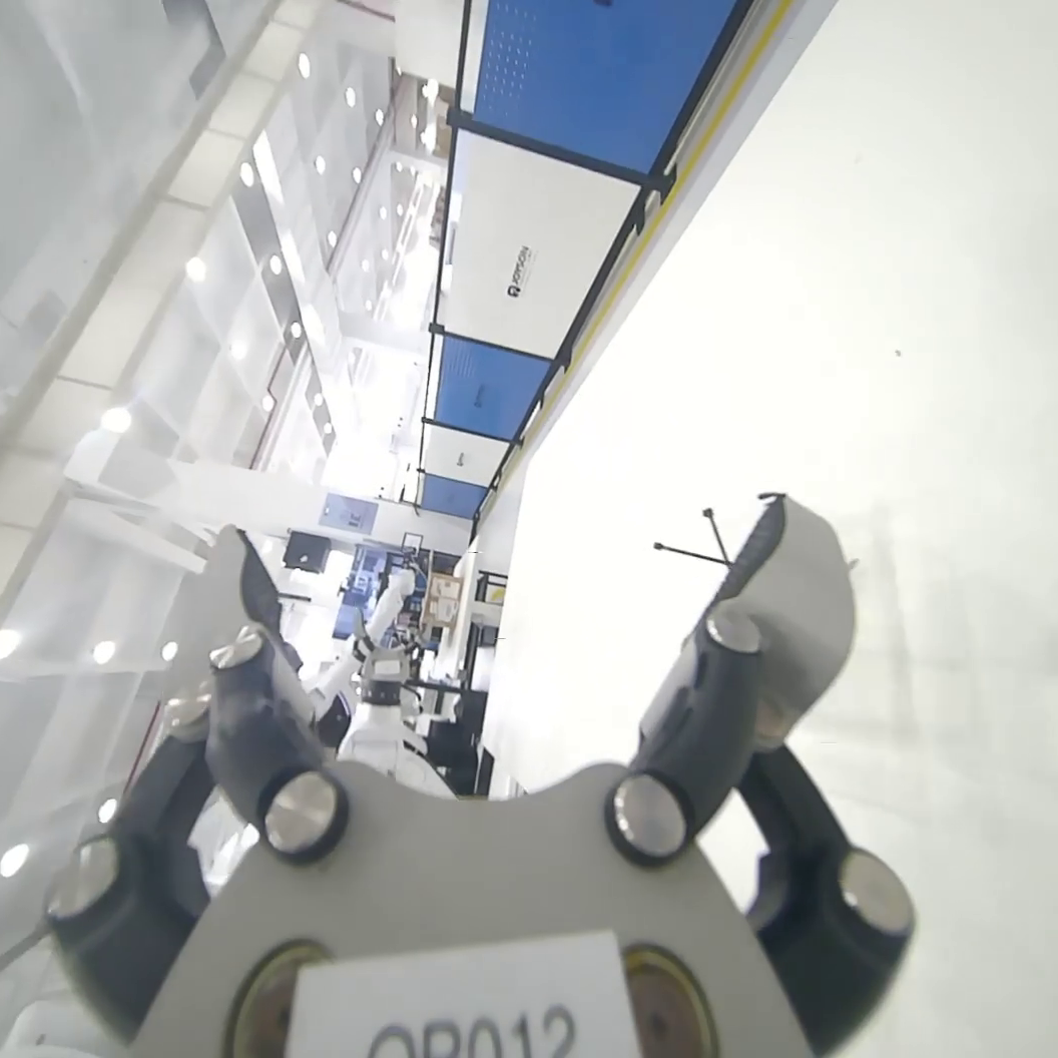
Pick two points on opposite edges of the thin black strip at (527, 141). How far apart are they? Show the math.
Actual span ≈ 107.5 cm
Edge pixels: (448, 115), (662, 185)
Span in pixels = √((662 - 448)² + (185 - 115)²) = 225 px
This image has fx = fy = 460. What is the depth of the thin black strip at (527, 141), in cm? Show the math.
Distance from the camera = focal length × actual span / span in pixels = 460 × 107.5 / 225 = 219.8 cm
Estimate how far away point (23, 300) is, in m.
4.209
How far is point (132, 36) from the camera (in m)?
4.526
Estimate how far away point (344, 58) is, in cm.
647.2
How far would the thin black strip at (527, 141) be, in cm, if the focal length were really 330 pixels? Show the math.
Distance from the camera = focal length × actual span / span in pixels = 330 × 107.5 / 225 = 157.7 cm
